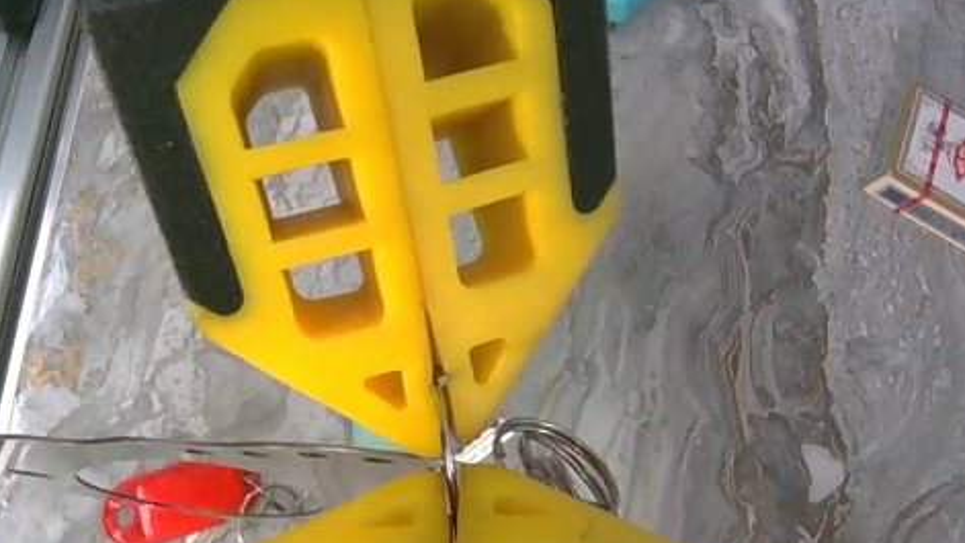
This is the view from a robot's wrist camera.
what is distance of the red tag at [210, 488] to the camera ~251 mm
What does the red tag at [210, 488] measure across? ~21 mm
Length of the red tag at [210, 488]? ~47 mm
